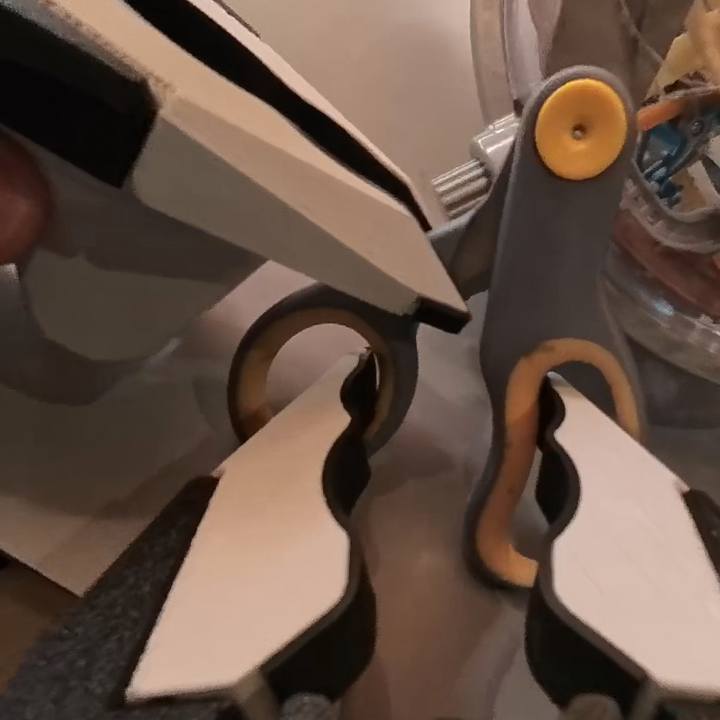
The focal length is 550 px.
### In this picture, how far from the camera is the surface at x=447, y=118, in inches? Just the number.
10.0

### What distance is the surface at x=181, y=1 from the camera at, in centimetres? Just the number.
11.3

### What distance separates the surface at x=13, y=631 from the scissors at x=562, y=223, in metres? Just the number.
0.210

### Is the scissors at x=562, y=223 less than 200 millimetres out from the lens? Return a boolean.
True

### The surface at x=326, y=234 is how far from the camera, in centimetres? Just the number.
9.5

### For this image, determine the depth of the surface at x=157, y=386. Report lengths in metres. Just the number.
0.161

